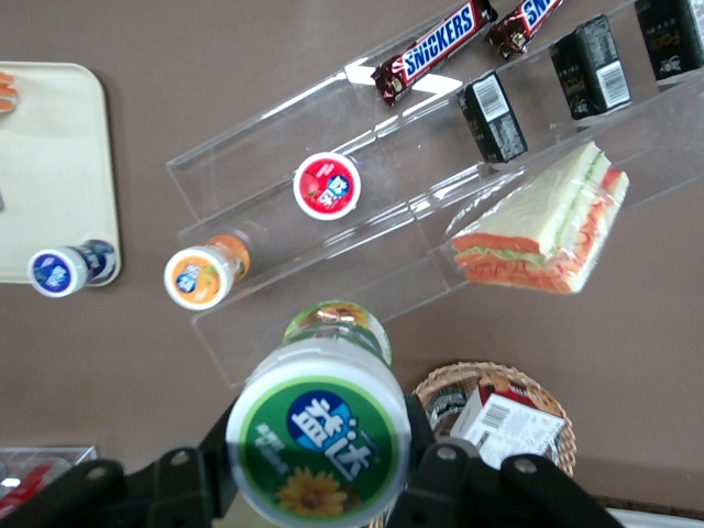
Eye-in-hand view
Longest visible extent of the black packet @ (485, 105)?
0.07 m
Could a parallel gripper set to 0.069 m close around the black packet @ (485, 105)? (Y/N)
Y
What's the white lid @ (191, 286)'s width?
0.06 m
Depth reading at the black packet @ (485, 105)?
0.35 m
